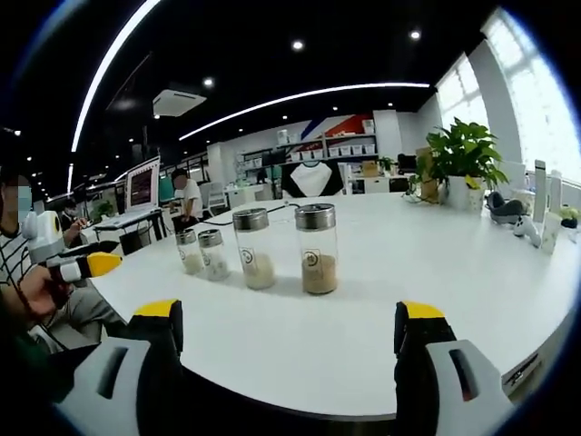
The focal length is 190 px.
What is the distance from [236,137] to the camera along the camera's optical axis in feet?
19.342

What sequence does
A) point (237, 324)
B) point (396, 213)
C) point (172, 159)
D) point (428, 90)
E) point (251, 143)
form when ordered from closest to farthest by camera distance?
1. point (237, 324)
2. point (396, 213)
3. point (172, 159)
4. point (428, 90)
5. point (251, 143)

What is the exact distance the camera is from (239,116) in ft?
16.329

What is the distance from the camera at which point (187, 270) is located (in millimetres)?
349

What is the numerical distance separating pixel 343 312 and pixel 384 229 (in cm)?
34.2

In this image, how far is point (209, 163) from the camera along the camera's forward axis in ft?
19.715

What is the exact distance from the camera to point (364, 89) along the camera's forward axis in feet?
12.097

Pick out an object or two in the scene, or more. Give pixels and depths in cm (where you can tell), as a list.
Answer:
- potted plant (463, 168)
- tall bottles (253, 248): 27.3 cm
- person (191, 195): 229.0 cm

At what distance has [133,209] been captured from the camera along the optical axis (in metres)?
0.754

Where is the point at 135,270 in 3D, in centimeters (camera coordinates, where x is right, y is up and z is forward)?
(-40.7, -14.1, 37.7)

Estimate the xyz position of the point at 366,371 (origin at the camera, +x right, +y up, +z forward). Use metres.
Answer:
(0.070, -0.138, 0.118)

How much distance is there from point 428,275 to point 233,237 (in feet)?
1.726

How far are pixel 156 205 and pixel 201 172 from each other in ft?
19.901

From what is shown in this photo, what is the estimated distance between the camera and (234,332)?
0.193m

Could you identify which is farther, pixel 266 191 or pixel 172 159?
pixel 266 191

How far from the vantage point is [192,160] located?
602.1 centimetres

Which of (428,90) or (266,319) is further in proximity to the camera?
(428,90)

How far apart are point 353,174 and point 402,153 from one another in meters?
2.302
